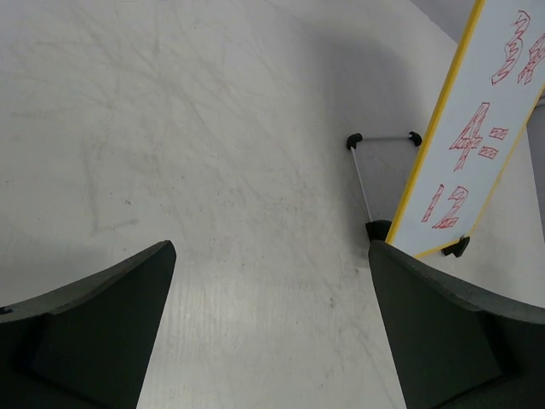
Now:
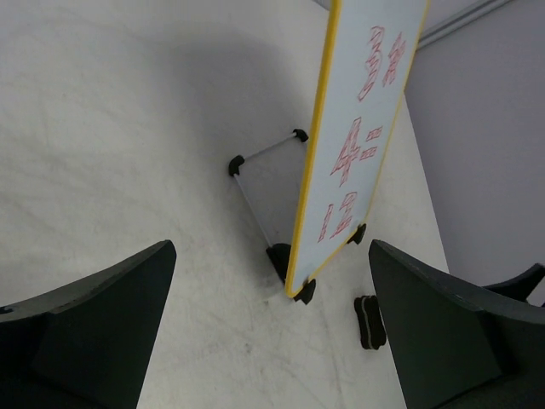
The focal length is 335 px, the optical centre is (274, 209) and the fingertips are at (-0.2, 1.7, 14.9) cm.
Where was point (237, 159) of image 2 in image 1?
[356, 136]
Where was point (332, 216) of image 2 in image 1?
[440, 201]
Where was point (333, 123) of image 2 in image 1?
[463, 92]
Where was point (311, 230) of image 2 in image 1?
[419, 200]
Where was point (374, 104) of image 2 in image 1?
[504, 97]
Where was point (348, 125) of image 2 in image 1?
[476, 105]
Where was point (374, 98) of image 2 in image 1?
[506, 90]
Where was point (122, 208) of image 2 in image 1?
[259, 137]
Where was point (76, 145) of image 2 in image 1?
[239, 80]
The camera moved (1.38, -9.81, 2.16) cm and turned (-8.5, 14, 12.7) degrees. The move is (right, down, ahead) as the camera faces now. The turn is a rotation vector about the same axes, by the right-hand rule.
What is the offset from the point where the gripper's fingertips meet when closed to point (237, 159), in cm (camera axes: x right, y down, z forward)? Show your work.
Same point in image 1: (356, 136)
Lens distortion: small
With the camera's turn undone = (356, 136) rotated by (8.5, -14, -12.7) degrees = (251, 77)
Shift in y = 77 - 159 = -82 px
Pixels from centre = 77 - 209 = -132 px
Depth = (focal length × move down - pixels from centre × move ahead) / shift = (335 × (-9.81) - (-132) × 2.16) / (-82) = (-3286.35 - (-285.12)) / (-82) = -3001.23 / (-82) = 36.6 cm
Right of the camera = (x - centre x) × depth / focal length = (237 - 274) × 36.6 / 335 = -4.0 cm
Down from the camera = (y - centre y) × depth / focal length = (159 - 209) × 36.6 / 335 = -5.5 cm
From the fingertips = (right, down, depth) - fingertips = (-4.0, -5.5, 36.6) - (-0.2, 1.7, 14.9) = (-3.8, -7.2, 21.7) cm
Between the fingers? no
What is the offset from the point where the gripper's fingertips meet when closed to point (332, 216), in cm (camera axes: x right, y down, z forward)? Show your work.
Same point in image 1: (440, 201)
Lens distortion: small
With the camera's turn undone = (440, 201) rotated by (8.5, -14, -12.7) degrees = (340, 128)
Shift in y = 128 - 216 = -88 px
Pixels from centre = 128 - 209 = -81 px
Depth = (focal length × move down - pixels from centre × move ahead) / shift = (335 × (-9.81) - (-81) × 2.16) / (-88) = (-3286.35 - (-174.96)) / (-88) = -3111.39 / (-88) = 35.4 cm
Right of the camera = (x - centre x) × depth / focal length = (332 - 274) × 35.4 / 335 = 6.1 cm
Down from the camera = (y - centre y) × depth / focal length = (216 - 209) × 35.4 / 335 = 0.7 cm
From the fingertips = (right, down, depth) - fingertips = (6.1, 0.7, 35.4) - (-0.2, 1.7, 14.9) = (6.3, -1.0, 20.5) cm
Between the fingers? no
